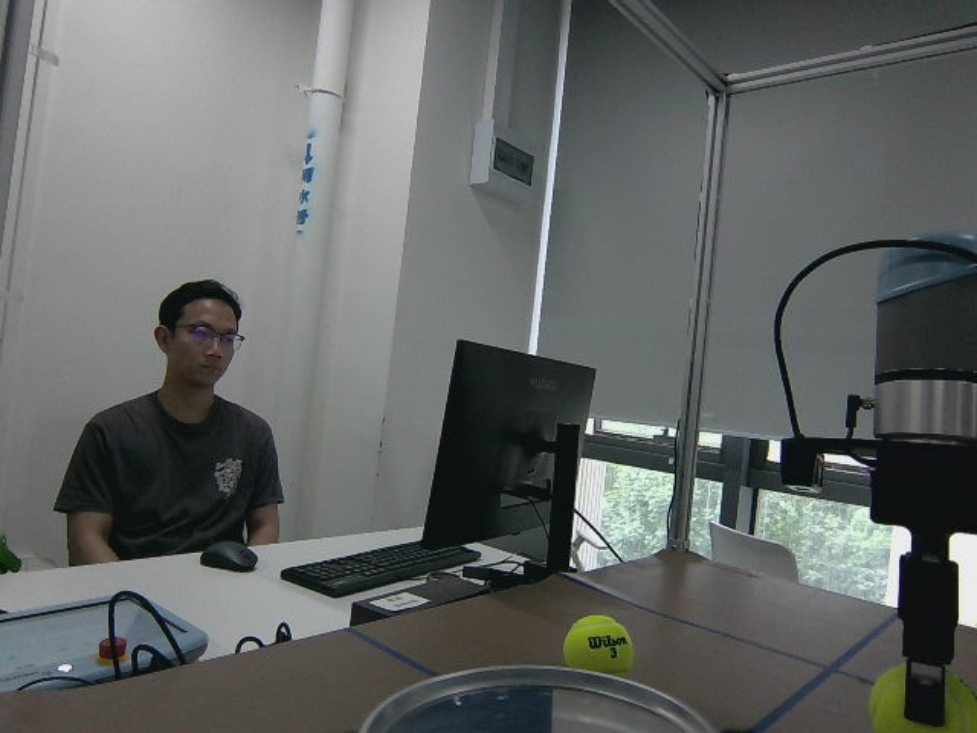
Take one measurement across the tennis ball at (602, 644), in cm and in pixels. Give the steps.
True size ≈ 6.5 cm
Edges: (564, 644), (631, 644)
Size in pixels = 631 − 564 = 67 px
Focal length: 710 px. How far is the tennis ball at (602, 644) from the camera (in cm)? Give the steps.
Depth = focal length × true size ÷ size in pixels = 710 × 6.5 ÷ 67 = 68.9 cm
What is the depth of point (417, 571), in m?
1.36
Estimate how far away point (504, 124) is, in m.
2.66
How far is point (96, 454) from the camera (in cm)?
153.4
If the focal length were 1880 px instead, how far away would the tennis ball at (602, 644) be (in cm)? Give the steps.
Depth = focal length × true size ÷ size in pixels = 1880 × 6.5 ÷ 67 = 182.4 cm
